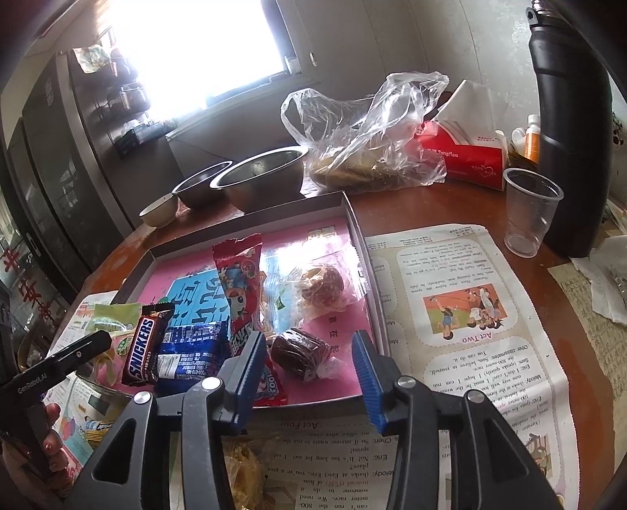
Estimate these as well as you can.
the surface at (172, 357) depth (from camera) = 15.0 cm.
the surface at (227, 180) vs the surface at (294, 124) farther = The surface at (227, 180).
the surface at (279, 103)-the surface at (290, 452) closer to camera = The surface at (290, 452).
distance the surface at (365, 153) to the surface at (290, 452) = 31.2 cm.
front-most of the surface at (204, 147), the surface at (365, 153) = The surface at (365, 153).
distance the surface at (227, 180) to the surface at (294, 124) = 15.9 cm.
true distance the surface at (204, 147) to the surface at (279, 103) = 49.3 cm.
